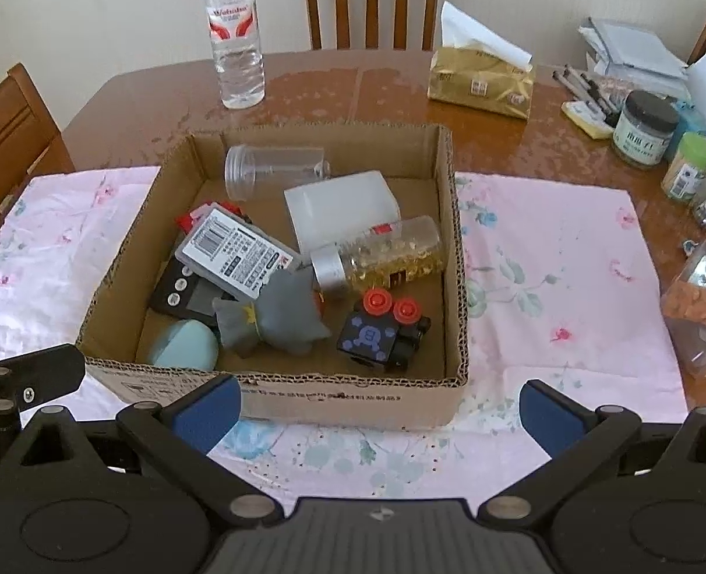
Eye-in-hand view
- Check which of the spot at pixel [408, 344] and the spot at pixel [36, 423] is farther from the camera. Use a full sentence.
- Of the pair the spot at pixel [408, 344] and the spot at pixel [36, 423], the one farther out is the spot at pixel [408, 344].
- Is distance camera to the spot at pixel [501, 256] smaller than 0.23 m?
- no
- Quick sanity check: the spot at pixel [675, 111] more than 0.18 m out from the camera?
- yes
